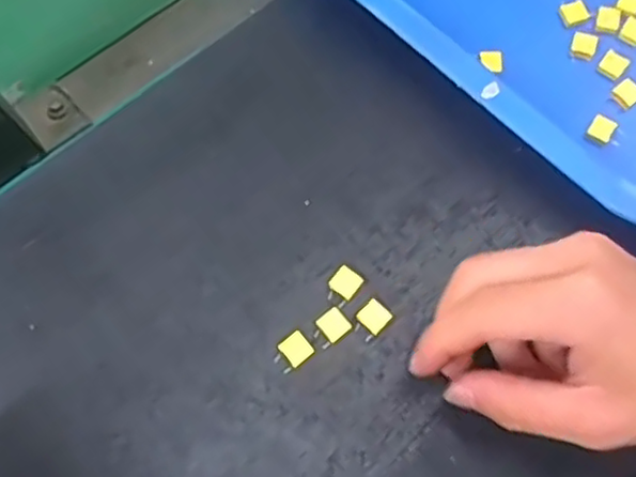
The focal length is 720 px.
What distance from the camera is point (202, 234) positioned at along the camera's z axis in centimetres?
37.7

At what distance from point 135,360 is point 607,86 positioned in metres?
0.286

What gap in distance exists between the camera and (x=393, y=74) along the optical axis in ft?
1.291

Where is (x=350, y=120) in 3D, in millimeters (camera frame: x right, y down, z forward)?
(18, -66, 392)

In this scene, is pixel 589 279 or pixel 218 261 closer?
pixel 589 279

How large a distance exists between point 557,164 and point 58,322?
0.850ft

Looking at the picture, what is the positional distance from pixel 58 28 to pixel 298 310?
0.227 metres

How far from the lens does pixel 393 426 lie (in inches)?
13.34

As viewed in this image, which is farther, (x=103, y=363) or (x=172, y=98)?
(x=172, y=98)

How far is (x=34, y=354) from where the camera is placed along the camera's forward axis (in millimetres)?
367

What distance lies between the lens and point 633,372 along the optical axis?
26.5 centimetres

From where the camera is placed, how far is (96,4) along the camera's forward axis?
1.435 feet

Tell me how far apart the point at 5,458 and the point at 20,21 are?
24.3 cm

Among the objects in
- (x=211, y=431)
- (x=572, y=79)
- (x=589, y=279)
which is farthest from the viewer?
(x=572, y=79)

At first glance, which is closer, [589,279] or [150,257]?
[589,279]

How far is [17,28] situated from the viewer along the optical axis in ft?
1.387

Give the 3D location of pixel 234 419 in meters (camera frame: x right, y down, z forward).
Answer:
(-0.038, 0.084, 0.346)

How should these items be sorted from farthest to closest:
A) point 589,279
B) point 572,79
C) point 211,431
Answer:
point 572,79 → point 211,431 → point 589,279

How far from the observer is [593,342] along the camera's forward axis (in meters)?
0.264

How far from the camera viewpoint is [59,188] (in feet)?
1.291

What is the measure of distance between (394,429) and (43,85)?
0.897 feet

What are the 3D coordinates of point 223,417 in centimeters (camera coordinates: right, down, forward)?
(-4.4, 8.3, 34.7)

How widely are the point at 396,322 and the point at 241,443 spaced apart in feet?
0.301
